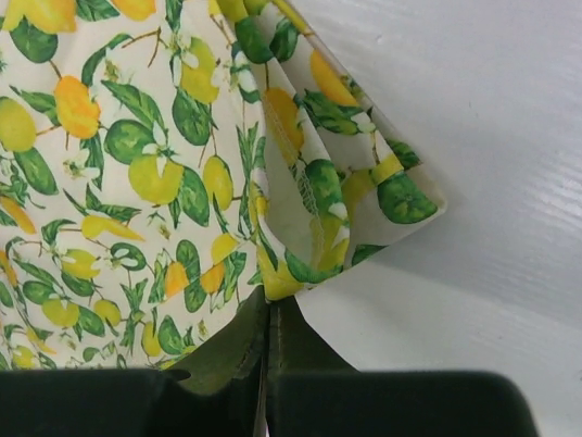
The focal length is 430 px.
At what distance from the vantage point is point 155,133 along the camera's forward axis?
0.163 metres

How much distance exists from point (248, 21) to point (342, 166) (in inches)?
2.04

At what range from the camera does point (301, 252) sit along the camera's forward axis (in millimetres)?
128

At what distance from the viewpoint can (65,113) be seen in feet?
0.576

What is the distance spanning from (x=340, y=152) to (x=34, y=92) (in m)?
0.130

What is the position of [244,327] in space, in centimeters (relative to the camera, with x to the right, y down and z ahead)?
(-1.1, 2.6, 10.1)

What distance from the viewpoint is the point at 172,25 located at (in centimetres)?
13.9

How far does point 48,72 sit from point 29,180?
0.194 ft

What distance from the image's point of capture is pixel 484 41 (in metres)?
0.110

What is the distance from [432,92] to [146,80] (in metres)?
0.098

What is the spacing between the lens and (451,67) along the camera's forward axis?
11.6 centimetres

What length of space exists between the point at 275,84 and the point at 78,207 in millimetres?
121

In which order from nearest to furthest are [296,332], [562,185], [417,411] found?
[417,411] < [296,332] < [562,185]

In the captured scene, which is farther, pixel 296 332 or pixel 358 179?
pixel 358 179

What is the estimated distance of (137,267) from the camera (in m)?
0.205

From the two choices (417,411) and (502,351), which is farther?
(502,351)

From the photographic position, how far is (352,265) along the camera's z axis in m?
0.150

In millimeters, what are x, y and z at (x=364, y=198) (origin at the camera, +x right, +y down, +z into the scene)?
(24, -6, 141)

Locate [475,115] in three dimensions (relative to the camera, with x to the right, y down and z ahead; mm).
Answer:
(51, -28, 119)

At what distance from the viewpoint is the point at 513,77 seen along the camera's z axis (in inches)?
4.38

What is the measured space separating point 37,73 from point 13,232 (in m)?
0.102

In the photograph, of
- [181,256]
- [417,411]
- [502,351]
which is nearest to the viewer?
[417,411]

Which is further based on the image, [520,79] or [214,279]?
[214,279]
